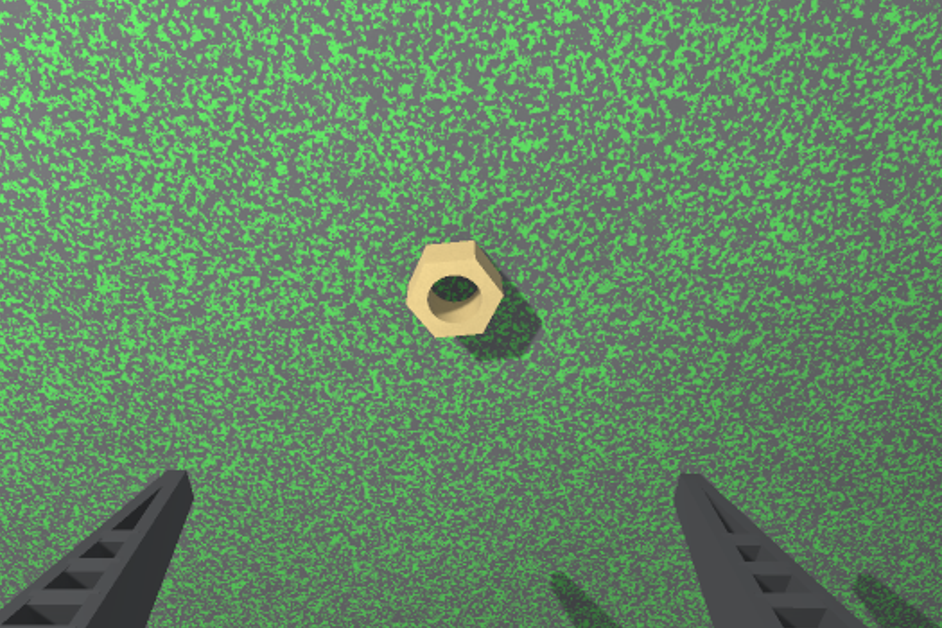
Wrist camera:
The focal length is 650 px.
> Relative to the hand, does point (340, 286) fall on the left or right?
Left.
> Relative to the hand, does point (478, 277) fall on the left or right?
Right.
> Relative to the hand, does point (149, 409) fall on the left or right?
Left.
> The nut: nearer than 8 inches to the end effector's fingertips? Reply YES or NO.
YES.
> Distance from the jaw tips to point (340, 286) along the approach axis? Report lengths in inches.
3.5 inches.
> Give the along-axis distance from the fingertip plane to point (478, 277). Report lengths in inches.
3.0 inches.
